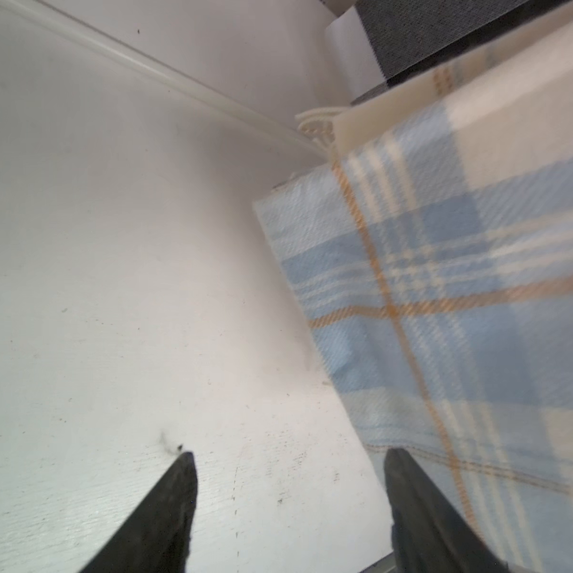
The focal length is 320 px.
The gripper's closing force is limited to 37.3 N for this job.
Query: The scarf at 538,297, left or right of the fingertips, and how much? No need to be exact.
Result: 83mm to the right
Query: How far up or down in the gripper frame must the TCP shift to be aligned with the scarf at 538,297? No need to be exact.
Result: 34mm up
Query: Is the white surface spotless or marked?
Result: The white surface is marked with small dark specks and smudges.
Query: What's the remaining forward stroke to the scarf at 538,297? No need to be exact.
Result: about 33mm
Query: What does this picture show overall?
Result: A plaid cloth in blue, cream and orange lies on a marked white surface, with two dark gripper fingers at the bottom edge.
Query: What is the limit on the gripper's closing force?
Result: 37.3 N
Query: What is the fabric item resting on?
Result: A white surface
